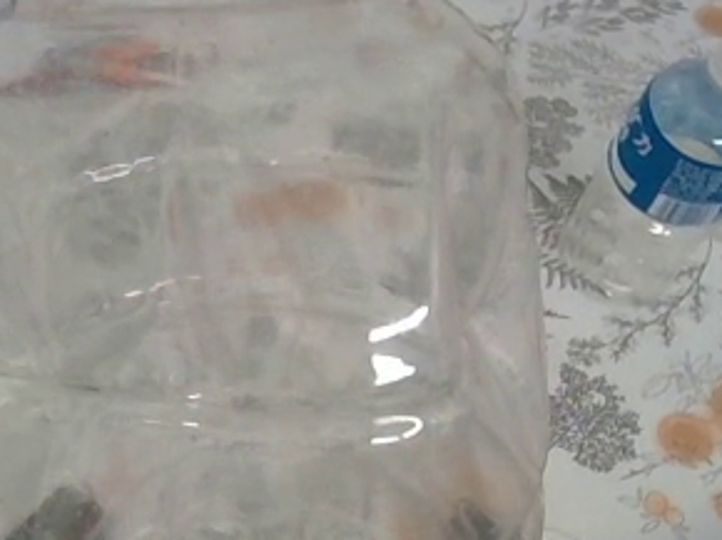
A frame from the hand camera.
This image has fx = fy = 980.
(1) Need depth of pixel (x=720, y=257) from the camera. Give it in m.
Solution: 0.570 m.
(2) what's the real distance pixel (x=705, y=377) to pixel (x=608, y=58)
Give it in m.
Solution: 0.232 m.
(3) Tell me which of pixel (x=608, y=58) and pixel (x=556, y=220) is more distant from the lens.
Solution: Pixel (x=608, y=58).
(4) For the log: distance between pixel (x=700, y=31) and pixel (x=556, y=220)? Give it in m.
Solution: 0.211 m.
(5) What's the range from the camera to pixel (x=548, y=167)? Give it in m.
Solution: 0.587 m.
(6) How far does the camera sit from pixel (x=705, y=377)? Give it in m.
Solution: 0.519 m.
